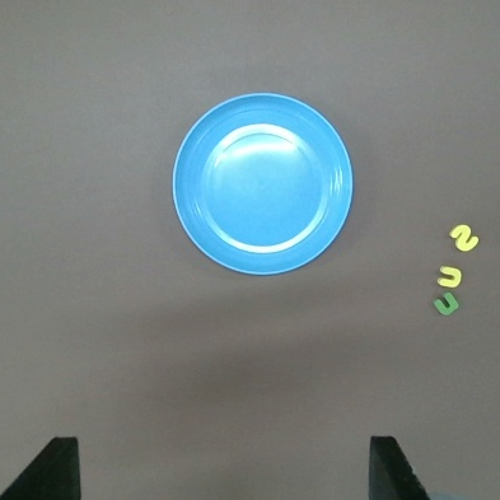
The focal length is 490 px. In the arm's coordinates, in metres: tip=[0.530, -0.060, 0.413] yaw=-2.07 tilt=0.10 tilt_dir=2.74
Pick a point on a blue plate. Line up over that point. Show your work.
Blue plate: pixel (262, 169)
Spot straight below the gripper: (244, 250)
Error right in the image ≈ 0.022 m
Error up in the image ≈ 0.091 m
Image right, in the arm's axes = (cos(yaw), sin(yaw)) = (cos(-2.07), sin(-2.07)) = (-0.479, -0.878)
Image up, in the arm's axes = (-sin(yaw), cos(yaw)) = (0.878, -0.479)
Move = error right × image right + error up × image up = 0.022 × (-0.479, -0.878) + 0.091 × (0.878, -0.479) = (0.069, -0.063) m
New position = tip + move = (0.530, -0.060) + (0.069, -0.063) = (0.599, -0.123) m
Distance to move = √(0.069² + (-0.063)²) = 0.093 m
Lined up already (within 0.02 m)? 0.093 ≥ 0.02, so no
